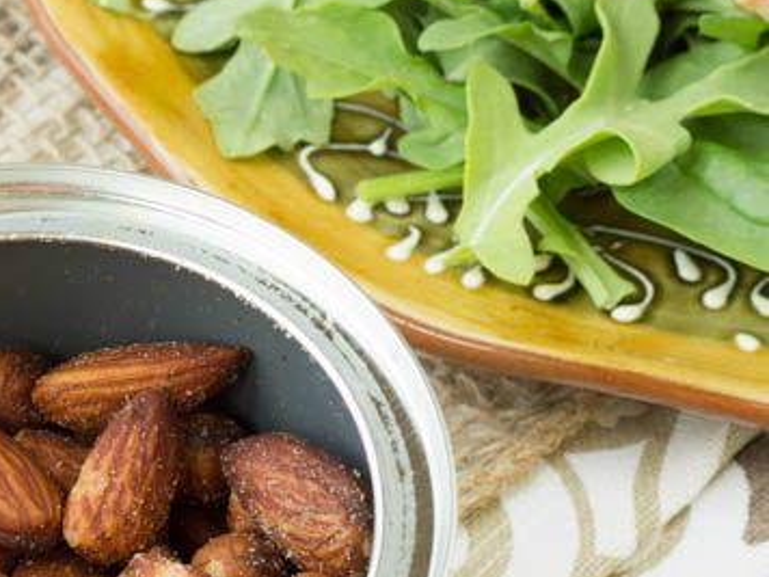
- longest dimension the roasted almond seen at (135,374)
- 22 millimetres
